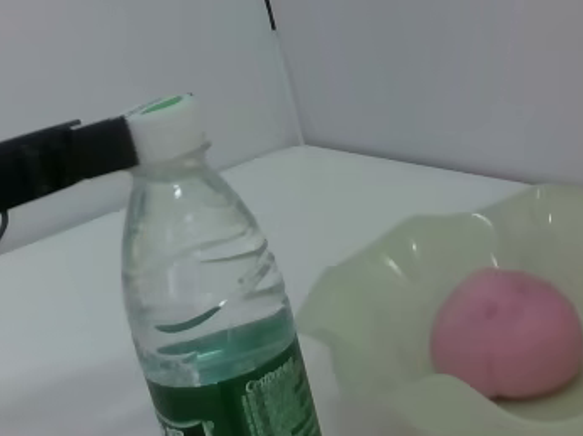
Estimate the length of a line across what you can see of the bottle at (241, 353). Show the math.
True size ~ 5.7 cm
Opposite edges: (145, 378), (297, 340)
Size in pixels = sqrt((297 - 145)**2 + (378 - 340)**2) = 157 px
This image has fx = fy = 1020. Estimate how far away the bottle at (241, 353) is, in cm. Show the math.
Depth = focal length * true size / size in pixels = 1020 * 5.7 / 157 = 37.0 cm
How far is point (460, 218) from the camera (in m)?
0.544
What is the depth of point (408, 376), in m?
0.478
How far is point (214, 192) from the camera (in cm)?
36.2
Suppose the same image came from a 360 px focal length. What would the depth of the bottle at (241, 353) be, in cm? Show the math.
Depth = focal length * true size / size in pixels = 360 * 5.7 / 157 = 13.1 cm
